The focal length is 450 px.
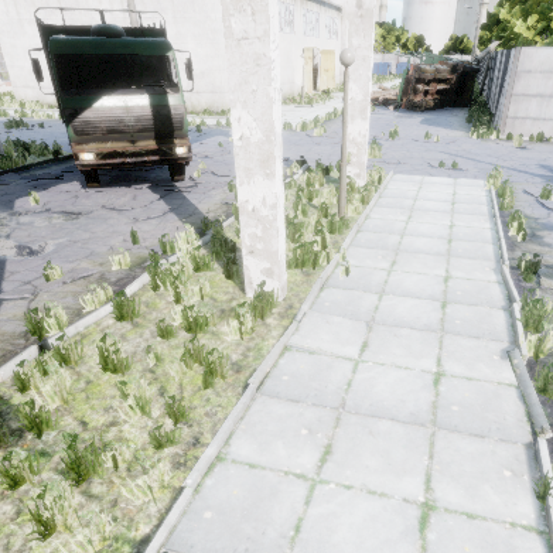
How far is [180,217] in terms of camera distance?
11461mm

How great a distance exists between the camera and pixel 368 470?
4.02 m

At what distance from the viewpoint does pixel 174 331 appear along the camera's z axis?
6.52 meters

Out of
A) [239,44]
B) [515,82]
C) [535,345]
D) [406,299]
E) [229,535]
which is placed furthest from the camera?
[515,82]

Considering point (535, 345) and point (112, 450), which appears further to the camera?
point (535, 345)

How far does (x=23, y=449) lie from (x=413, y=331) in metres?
4.86

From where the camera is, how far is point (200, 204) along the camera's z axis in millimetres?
12443

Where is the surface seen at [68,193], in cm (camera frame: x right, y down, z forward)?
(-577, -224, 1375)

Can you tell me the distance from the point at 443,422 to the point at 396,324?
2.07 metres

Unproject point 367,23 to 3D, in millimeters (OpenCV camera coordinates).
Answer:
(2257, -6024, 11593)

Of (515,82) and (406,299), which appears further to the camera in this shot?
(515,82)

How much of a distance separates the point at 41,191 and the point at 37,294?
725 cm

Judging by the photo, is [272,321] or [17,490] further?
[272,321]

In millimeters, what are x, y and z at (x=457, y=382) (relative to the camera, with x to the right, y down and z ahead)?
(2187, 1281, 5150)

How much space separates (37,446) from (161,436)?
1302mm

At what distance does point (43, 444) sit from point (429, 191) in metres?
11.7

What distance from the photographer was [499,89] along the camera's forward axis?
2599 cm

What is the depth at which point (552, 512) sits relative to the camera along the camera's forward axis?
10.9 ft

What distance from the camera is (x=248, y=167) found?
6.55 meters

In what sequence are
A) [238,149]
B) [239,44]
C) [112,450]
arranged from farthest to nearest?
[238,149]
[239,44]
[112,450]

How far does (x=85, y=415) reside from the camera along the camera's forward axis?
16.3 ft

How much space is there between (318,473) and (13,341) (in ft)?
15.5

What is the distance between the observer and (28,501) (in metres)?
3.97
